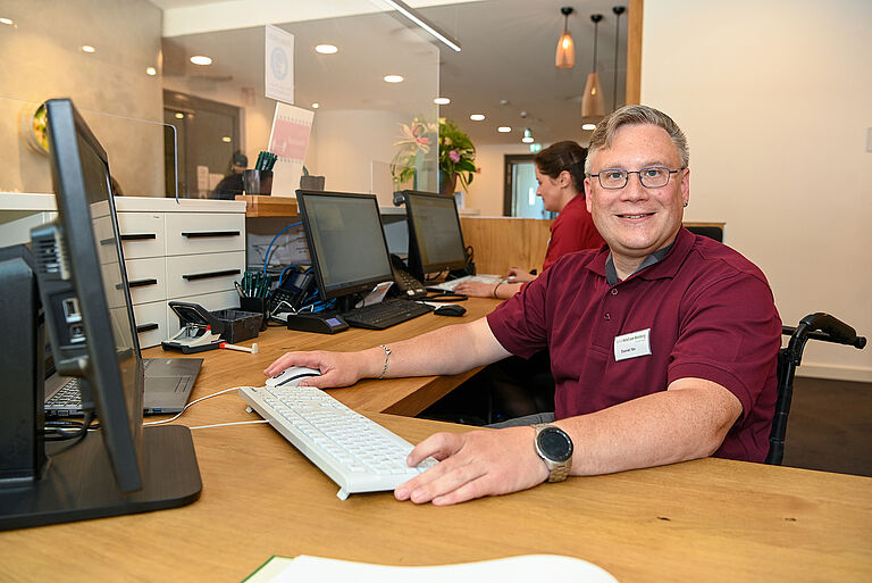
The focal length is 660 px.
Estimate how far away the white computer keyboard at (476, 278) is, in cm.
329.1
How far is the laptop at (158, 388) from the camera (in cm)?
120.6
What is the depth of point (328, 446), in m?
0.938
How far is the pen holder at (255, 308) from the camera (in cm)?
194.6
